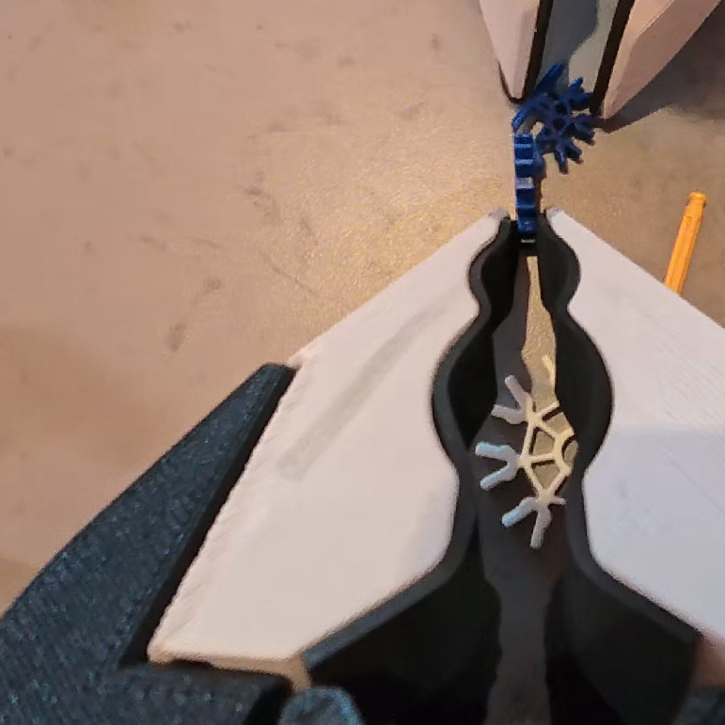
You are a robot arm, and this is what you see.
From where the picture was taken, the point at (x=635, y=561) is about 2.7 inches away.
Looking through the camera, the point at (x=604, y=362) is about 3.6 inches away.
Judging by eye, the point at (x=438, y=448) is 3.3 inches from the camera.
The straight-line distance between the point at (x=549, y=540) and the point at (x=604, y=362) is 2.5 inches.
The point at (x=421, y=716) is at a depth of 5.7 inches.
